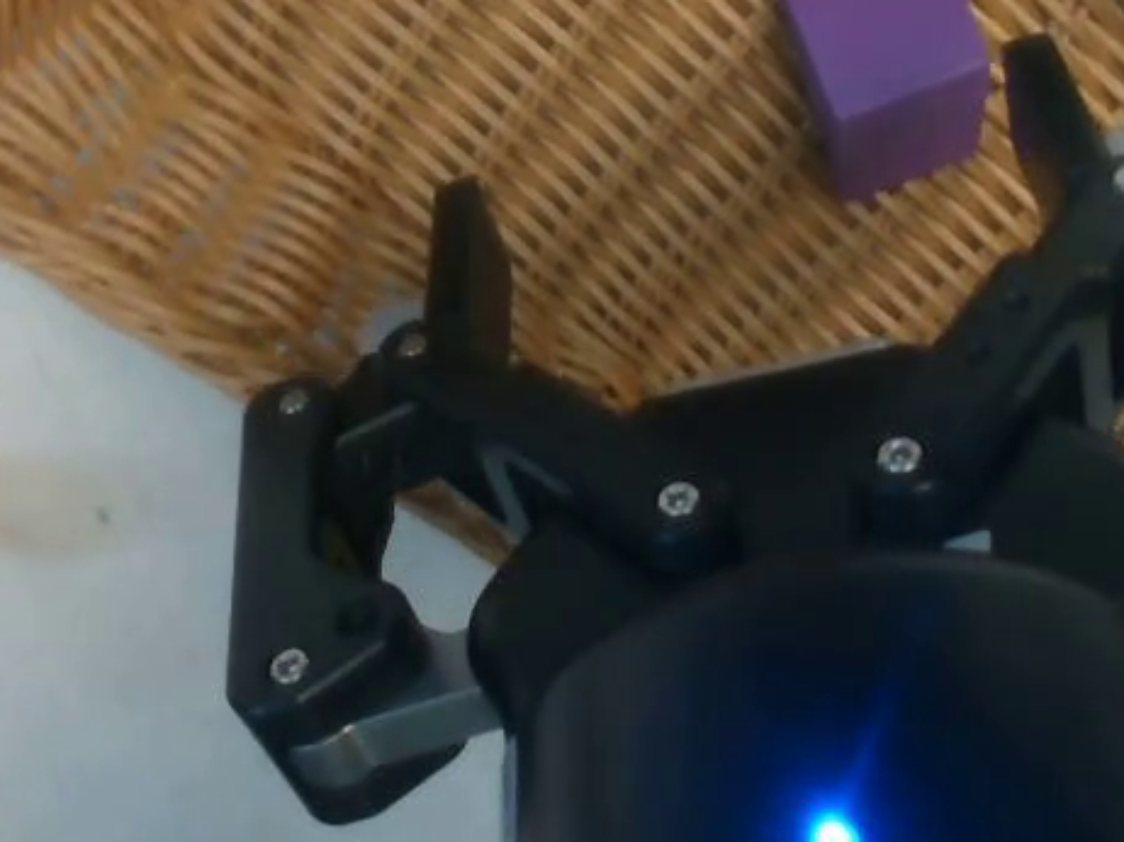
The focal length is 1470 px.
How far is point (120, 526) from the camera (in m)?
0.36
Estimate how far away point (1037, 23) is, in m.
0.29
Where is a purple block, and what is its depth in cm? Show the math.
Pixel: (889, 32)
Edges: (806, 62), (968, 11)
Size in the image = sqrt((968 - 806)**2 + (62 - 11)**2) = 170 px
Actual size ~ 2.9 cm
Distance = focal length * actual size / size in the image = 1470 * 2.9 / 170 = 25.1 cm
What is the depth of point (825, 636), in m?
0.11
